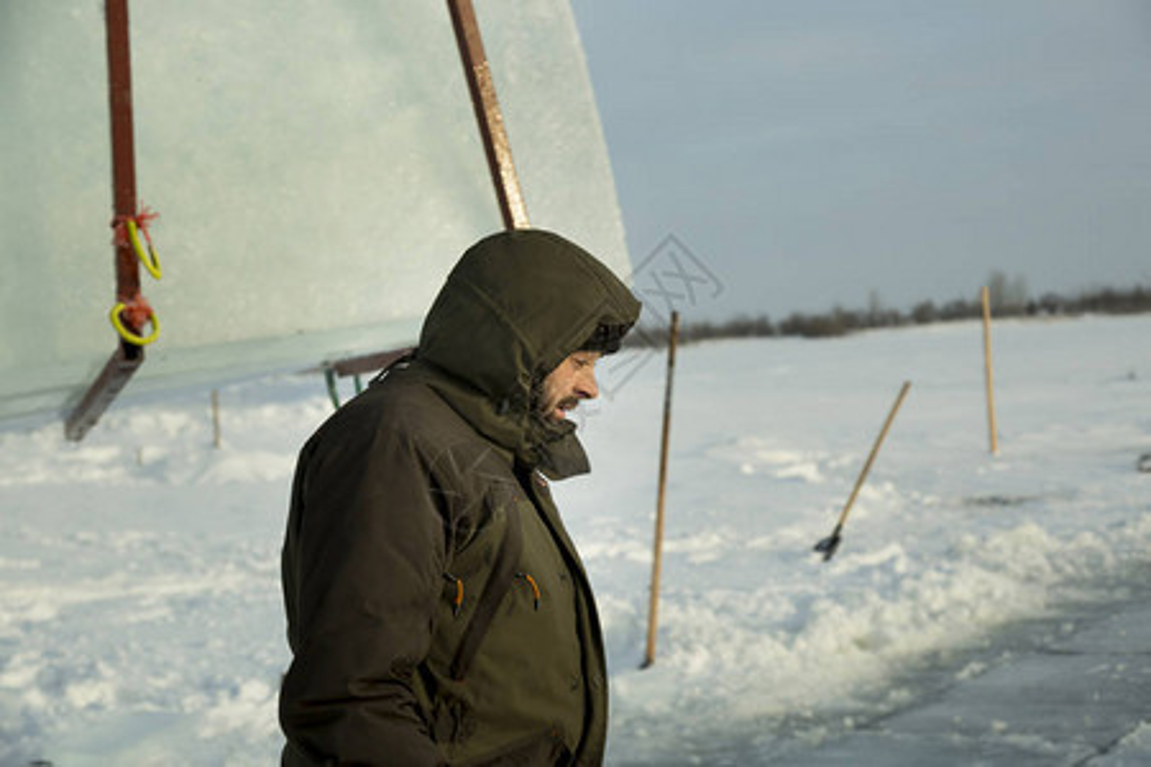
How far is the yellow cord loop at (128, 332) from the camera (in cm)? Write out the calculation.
Opposite edges: (110, 322), (159, 322)
Real size ≈ 13.2 cm
Apparent size = 159 − 110 = 49 px
Focal length ≈ 1260 px
Depth = focal length × real size / apparent size = 1260 × 13.2 / 49 = 339.4 cm
